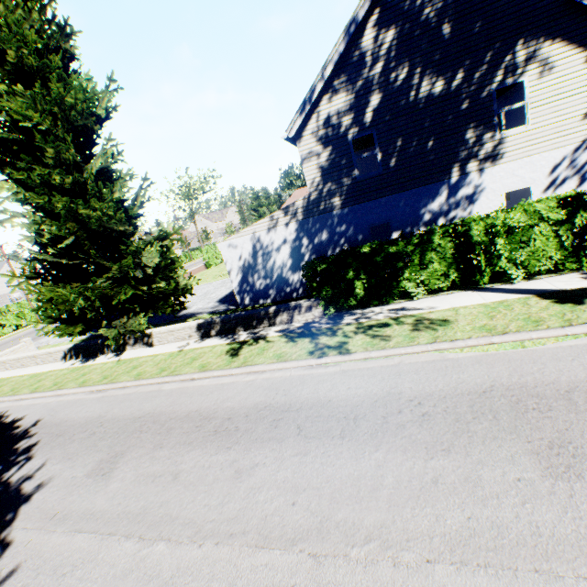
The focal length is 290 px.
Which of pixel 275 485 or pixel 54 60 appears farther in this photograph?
pixel 54 60

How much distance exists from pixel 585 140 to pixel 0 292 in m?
103

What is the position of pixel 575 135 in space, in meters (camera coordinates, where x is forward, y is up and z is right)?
(10.05, 5.42, 9.65)

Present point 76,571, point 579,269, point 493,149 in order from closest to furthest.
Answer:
point 76,571
point 579,269
point 493,149

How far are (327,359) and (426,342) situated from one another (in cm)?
247

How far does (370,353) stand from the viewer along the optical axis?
7.38 metres

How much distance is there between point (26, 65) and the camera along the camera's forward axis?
10469 mm

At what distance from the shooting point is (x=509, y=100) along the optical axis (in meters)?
15.0

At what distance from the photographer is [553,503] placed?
133 inches

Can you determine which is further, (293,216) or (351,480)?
(293,216)

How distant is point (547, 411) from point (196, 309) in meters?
16.6

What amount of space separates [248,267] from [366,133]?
7.75 metres

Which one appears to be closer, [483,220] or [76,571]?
[76,571]

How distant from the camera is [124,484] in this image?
5.54 m

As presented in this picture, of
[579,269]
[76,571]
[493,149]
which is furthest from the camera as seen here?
[493,149]

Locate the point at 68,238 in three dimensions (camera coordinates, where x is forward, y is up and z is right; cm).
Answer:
(1148, 213, -880)

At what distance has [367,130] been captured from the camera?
11.5m

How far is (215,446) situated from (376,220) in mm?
10327

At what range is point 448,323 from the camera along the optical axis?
25.4 ft

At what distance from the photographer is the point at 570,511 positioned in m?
3.26

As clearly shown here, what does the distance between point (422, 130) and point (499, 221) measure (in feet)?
15.8

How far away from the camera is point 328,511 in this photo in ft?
13.1

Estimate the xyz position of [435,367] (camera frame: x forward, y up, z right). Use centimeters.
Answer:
(634, -159, 306)
